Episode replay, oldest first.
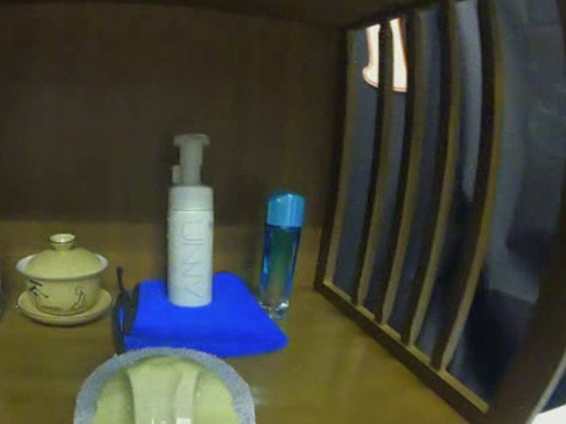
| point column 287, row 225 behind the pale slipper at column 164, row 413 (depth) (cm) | 28.4 |
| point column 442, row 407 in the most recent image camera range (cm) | 29.3 |
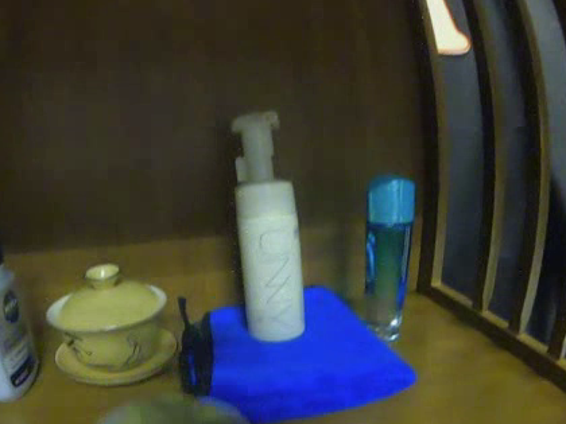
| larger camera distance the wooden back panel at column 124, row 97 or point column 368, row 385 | wooden back panel at column 124, row 97 |
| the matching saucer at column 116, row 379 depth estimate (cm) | 24.6 |
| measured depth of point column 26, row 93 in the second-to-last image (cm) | 38.4 |
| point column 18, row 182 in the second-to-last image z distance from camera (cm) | 39.8 |
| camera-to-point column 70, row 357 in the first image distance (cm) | 29.2 |
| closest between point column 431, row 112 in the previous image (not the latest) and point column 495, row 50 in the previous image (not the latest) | point column 495, row 50 in the previous image (not the latest) |
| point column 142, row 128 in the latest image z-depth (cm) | 33.9 |
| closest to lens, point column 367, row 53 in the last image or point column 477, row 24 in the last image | point column 477, row 24 in the last image |
